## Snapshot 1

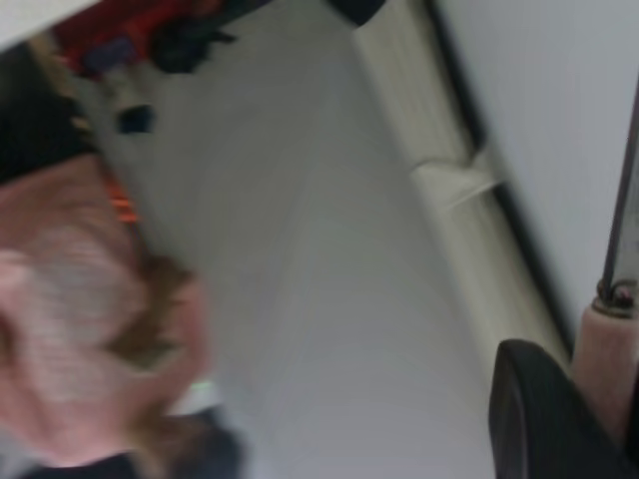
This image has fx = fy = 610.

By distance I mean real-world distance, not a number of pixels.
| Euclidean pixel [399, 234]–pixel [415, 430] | 0.44 m |
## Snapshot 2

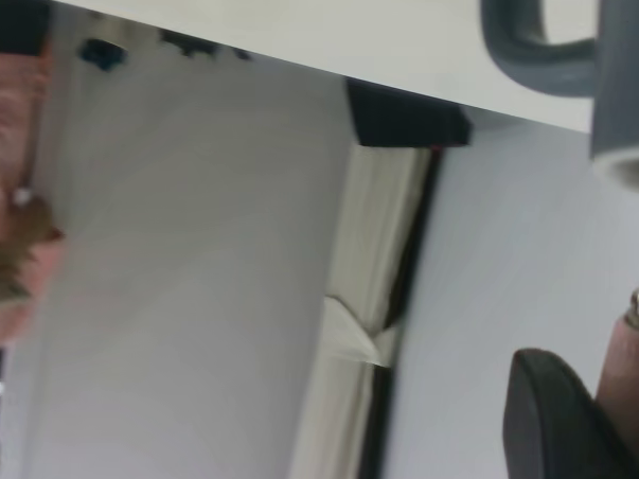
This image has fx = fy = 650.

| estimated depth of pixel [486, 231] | 0.92 m |
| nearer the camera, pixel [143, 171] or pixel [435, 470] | pixel [435, 470] |
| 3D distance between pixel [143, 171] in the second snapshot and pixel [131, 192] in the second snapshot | 0.05 m |
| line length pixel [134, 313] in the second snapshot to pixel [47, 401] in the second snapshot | 0.26 m |
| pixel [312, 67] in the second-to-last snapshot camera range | 1.31 m |
